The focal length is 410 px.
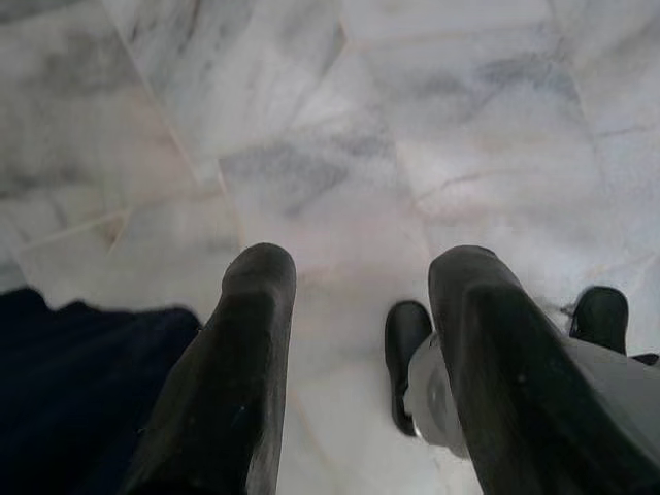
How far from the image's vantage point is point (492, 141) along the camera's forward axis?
623 mm

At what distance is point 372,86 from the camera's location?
62.1cm

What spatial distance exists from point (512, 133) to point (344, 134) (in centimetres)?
25.1

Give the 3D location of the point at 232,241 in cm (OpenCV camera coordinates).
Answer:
(-15.0, -1.1, 62.9)

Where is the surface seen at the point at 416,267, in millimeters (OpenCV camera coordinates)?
(124, 27, 616)

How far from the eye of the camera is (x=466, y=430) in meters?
0.09

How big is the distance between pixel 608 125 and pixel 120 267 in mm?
773

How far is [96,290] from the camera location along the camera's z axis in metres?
0.64

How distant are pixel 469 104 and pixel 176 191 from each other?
461 mm

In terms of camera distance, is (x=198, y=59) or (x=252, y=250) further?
(x=198, y=59)

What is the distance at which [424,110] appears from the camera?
0.62 m

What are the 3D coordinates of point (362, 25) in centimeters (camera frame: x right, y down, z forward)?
(4.5, -33.6, 62.3)

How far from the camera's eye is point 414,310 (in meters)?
0.60

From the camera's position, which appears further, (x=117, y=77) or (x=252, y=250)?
(x=117, y=77)

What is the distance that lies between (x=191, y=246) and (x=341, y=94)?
0.32 m

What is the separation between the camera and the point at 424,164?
619 millimetres

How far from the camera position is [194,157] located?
633 mm

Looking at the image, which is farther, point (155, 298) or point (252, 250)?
point (155, 298)

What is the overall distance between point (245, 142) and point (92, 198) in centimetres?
25.5

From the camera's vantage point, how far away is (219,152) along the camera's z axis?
63.1 cm

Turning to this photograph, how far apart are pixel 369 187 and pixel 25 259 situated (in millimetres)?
550
